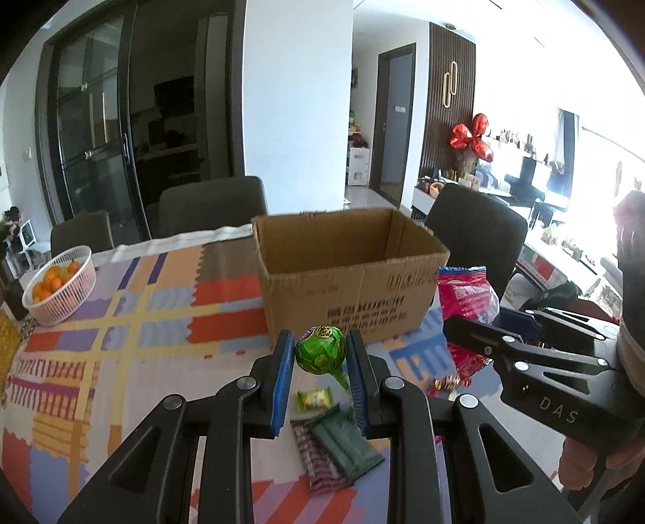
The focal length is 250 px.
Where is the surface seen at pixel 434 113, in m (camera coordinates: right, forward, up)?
(1.170, 1.930, 1.628)

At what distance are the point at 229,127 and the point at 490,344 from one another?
1.457m

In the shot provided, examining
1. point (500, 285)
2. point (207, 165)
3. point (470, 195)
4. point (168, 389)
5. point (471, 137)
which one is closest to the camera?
point (168, 389)

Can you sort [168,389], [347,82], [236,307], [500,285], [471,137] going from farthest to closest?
[471,137] > [347,82] > [500,285] > [236,307] > [168,389]

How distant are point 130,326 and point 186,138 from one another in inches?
132.80

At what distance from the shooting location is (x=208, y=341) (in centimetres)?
34.4

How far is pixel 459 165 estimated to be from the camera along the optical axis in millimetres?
2243

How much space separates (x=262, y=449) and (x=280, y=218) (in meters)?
0.305

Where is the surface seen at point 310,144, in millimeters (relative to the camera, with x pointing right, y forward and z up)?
(-53, 1273, 735)

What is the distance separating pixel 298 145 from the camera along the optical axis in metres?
1.261

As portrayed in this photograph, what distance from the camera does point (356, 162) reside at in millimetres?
3371

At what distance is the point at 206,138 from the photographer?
4.250 feet

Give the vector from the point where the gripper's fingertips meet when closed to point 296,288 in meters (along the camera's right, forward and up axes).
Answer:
(-0.022, 0.114, 0.021)

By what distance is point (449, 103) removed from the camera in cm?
181.3

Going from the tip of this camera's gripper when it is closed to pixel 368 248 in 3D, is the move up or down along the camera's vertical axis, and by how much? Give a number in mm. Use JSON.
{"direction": "up", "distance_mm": 80}

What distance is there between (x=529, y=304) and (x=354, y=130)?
12.312 feet

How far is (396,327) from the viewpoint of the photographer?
346 millimetres

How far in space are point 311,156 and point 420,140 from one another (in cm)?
155.6

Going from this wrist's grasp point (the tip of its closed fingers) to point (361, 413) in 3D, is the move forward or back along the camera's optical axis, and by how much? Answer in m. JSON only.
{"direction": "back", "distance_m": 0.061}

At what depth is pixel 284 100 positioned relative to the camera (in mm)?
1081

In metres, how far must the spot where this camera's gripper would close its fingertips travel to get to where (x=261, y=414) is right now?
0.069

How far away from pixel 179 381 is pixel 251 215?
58.7cm

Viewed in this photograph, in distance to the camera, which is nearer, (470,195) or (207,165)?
(470,195)

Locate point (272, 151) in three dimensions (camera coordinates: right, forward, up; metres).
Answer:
(-0.260, 1.241, 0.680)

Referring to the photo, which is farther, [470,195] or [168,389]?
[470,195]

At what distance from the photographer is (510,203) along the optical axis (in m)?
2.458

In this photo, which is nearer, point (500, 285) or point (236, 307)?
point (236, 307)
